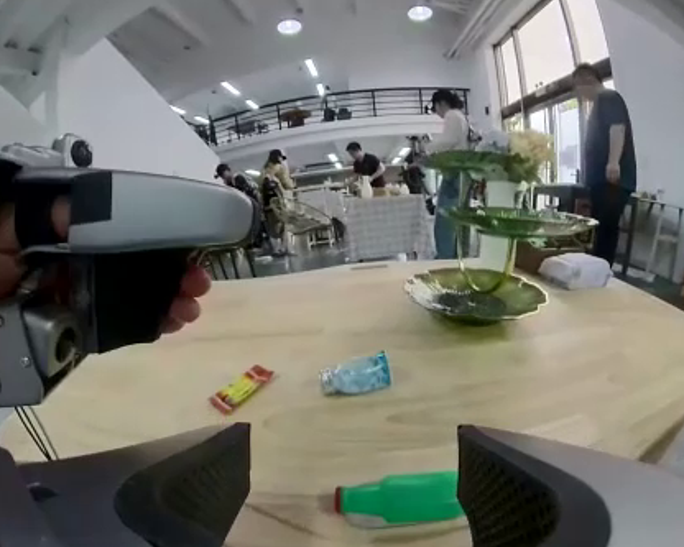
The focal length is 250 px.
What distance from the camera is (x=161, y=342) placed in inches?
16.64

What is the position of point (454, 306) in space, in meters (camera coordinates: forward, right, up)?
(0.394, 0.190, -0.053)

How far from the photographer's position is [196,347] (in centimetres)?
39.5

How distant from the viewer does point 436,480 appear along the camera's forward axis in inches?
5.01

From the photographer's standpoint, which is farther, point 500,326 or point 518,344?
point 500,326

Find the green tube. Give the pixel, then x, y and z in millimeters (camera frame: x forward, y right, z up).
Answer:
[403, 501], at (122, 40, -151)

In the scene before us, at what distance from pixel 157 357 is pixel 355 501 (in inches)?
16.47

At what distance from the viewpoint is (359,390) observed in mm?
253

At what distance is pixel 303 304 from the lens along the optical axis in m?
0.533

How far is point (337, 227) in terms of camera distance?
3.680 m

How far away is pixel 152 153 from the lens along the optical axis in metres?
2.802

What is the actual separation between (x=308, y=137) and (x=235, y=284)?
5.816 meters

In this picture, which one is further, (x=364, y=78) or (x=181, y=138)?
(x=364, y=78)

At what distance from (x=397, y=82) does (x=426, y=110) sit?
37.53 inches

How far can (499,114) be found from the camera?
4.405 m

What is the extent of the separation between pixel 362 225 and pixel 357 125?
4.590m

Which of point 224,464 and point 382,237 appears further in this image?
point 382,237

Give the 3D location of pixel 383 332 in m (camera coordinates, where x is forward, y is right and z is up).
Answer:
(0.380, 0.066, -0.093)

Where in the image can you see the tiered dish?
(474, 294)
